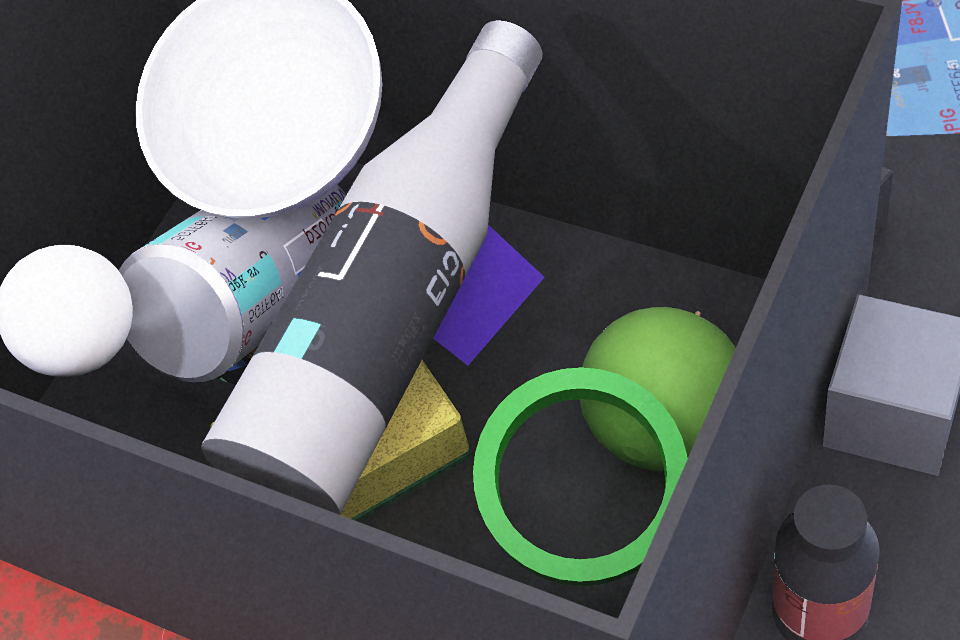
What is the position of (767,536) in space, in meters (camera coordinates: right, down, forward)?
(0.135, 0.102, 0.737)

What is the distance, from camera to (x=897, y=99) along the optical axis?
5.508 feet

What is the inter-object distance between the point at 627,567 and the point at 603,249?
0.234 metres

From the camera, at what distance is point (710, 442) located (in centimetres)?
54.2

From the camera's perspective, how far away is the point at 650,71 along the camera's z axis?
2.431 feet

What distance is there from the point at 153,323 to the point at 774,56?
0.299 m

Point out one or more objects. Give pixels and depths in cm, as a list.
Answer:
- can (218,285): 67.4 cm

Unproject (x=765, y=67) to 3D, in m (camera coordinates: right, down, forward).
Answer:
(0.128, -0.113, 0.704)

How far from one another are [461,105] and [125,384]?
0.291 meters

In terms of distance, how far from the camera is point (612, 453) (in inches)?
31.18

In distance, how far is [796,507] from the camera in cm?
65.9

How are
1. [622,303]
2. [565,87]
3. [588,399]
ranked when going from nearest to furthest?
[588,399] < [565,87] < [622,303]

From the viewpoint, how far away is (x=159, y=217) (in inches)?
36.01

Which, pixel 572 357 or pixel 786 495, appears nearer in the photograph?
pixel 786 495

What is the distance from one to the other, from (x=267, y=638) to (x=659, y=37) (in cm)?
32.5

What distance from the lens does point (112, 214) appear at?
870 mm

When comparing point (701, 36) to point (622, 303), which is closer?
point (701, 36)

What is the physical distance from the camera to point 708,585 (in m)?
0.622
